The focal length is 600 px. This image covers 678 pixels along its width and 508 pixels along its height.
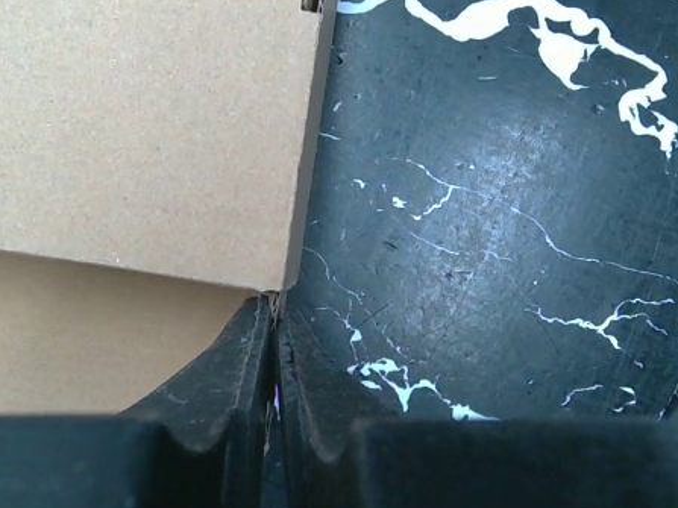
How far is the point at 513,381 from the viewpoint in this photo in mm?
194

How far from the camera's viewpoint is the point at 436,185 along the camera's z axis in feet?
0.629

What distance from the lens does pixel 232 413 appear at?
8.2cm

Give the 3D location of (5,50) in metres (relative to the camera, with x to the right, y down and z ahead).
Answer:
(-0.074, -0.045, 0.124)

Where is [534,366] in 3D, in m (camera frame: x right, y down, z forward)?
(0.061, 0.035, 0.194)

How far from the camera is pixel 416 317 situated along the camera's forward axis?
0.632ft

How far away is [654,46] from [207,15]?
5.69 inches

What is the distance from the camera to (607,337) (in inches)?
7.69

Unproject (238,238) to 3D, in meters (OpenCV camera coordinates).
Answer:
(-0.022, -0.003, 0.127)

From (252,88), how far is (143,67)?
2.5 cm

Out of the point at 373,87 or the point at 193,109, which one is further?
the point at 373,87

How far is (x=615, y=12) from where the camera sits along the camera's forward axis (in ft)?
0.632

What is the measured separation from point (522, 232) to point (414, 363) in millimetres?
53

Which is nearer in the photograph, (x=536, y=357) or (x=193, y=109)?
(x=193, y=109)

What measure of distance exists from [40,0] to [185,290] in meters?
0.090

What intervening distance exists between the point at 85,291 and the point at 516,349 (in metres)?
0.137

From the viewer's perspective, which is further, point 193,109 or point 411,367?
point 411,367

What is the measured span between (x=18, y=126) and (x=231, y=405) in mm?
84

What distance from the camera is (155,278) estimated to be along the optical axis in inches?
7.11

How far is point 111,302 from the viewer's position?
7.06 inches

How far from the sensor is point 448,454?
33 mm
